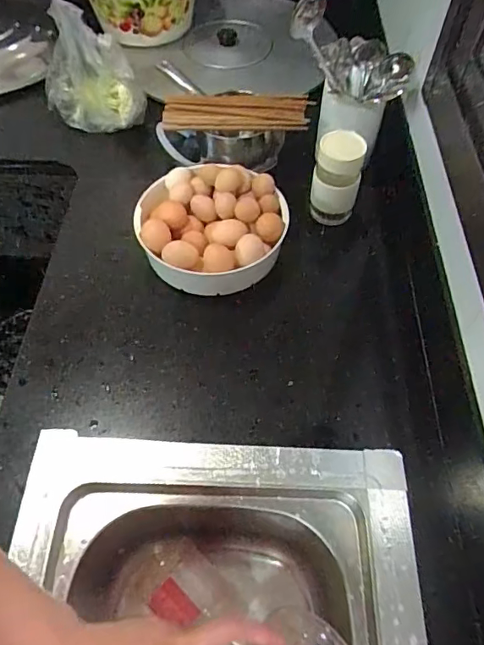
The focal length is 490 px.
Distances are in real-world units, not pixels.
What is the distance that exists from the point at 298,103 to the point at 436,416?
51.7 cm

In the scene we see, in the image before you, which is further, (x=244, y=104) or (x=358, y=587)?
(x=244, y=104)

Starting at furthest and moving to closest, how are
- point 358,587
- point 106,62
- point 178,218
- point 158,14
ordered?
point 158,14 → point 106,62 → point 178,218 → point 358,587

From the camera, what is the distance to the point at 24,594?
349 mm

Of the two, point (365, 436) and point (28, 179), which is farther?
point (28, 179)

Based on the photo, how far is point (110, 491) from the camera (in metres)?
0.581

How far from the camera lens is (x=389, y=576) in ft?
1.705

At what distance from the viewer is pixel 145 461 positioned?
590 millimetres

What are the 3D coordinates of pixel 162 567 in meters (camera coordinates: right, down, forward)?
(-0.098, 0.304, 0.605)

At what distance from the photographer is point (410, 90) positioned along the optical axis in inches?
27.45

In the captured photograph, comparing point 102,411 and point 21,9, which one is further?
point 21,9

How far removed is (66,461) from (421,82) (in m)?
0.692

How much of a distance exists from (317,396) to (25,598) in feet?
1.292

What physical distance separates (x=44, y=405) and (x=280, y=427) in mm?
307

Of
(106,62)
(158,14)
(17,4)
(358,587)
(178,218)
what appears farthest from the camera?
(17,4)

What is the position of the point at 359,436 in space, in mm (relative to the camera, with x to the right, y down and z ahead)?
(144, 140, 598)

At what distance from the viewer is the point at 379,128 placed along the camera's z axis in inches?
28.32

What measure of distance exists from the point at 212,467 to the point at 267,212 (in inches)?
14.36

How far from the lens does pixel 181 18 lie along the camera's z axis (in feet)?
3.143

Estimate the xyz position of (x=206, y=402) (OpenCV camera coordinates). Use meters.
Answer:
(-0.047, 0.104, 0.632)

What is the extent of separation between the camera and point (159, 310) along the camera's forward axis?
2.353 feet

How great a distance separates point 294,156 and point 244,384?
0.388 metres

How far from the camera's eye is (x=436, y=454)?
0.578m
